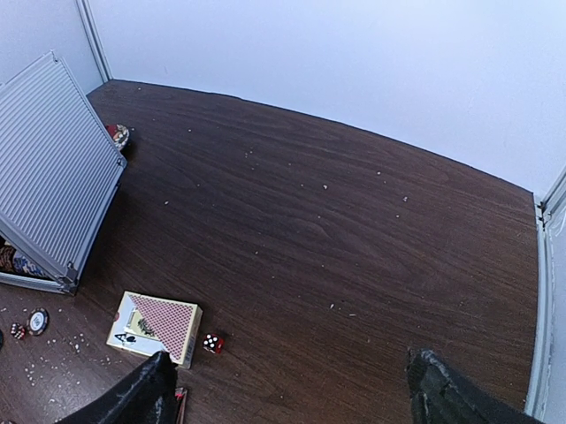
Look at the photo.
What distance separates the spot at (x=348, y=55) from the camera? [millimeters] about 425 mm
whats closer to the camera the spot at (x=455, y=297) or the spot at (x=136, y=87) the spot at (x=455, y=297)
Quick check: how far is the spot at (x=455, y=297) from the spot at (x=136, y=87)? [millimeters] about 826 mm
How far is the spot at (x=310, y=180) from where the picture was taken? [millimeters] about 418 mm
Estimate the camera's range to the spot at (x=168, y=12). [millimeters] about 513 mm
